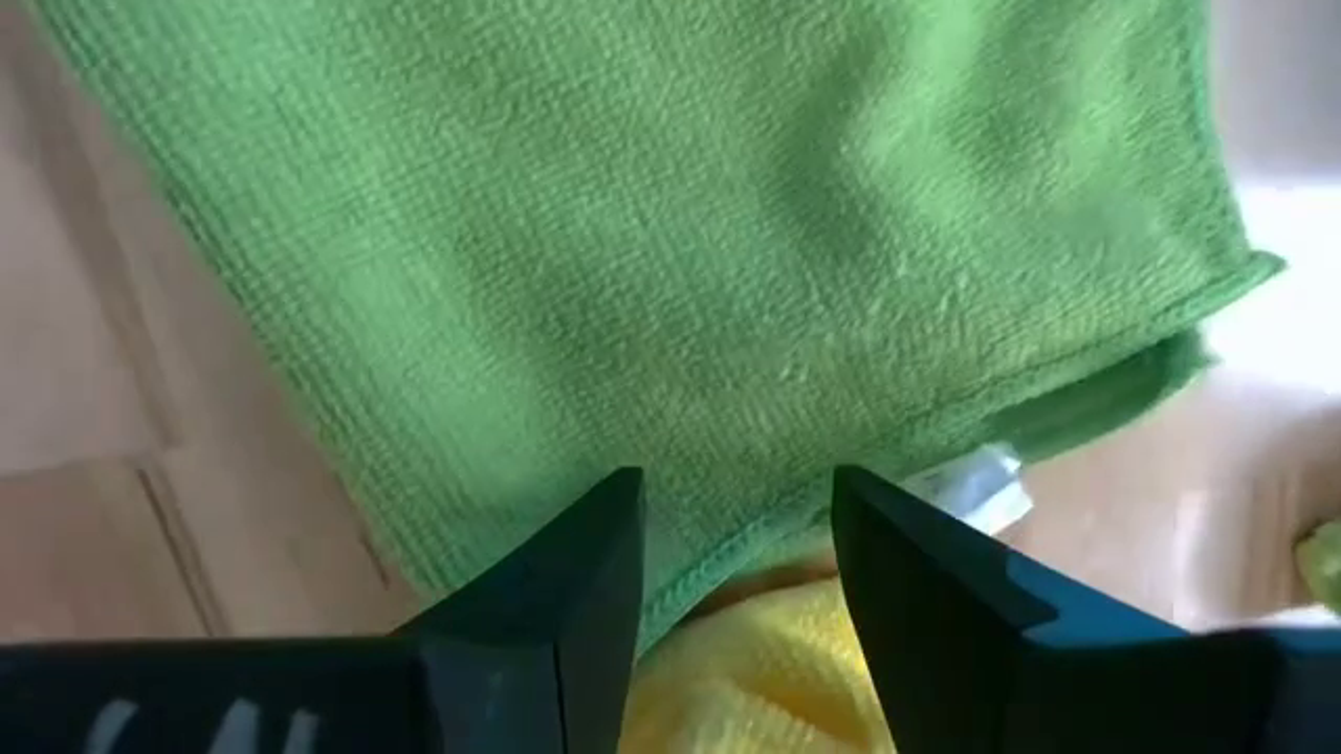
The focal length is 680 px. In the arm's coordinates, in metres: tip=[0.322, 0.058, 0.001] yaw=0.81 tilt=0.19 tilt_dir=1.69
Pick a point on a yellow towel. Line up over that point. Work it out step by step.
Yellow towel: pixel (763, 660)
Where the gripper would land: (742, 480)
Offset right in the picture ≈ 0.004 m
Offset up in the picture ≈ -0.030 m
Picture right, in the arm's axes = (cos(yaw), sin(yaw)) = (cos(0.81), sin(0.81)) = (0.689, 0.724)
Picture up, in the arm's axes = (-sin(yaw), cos(yaw)) = (-0.724, 0.689)
Move = offset right · picture right + offset up · picture up = 0.004 · (0.689, 0.724) + (-0.030) · (-0.724, 0.689) = (0.024, -0.018) m
Target = tip + move = (0.322, 0.058) + (0.024, -0.018) = (0.346, 0.040) m
Length of the move = √(0.024² + (-0.018)²) = 0.030 m
Lined up already (within 0.02 m)? 0.030 ≥ 0.02, so no
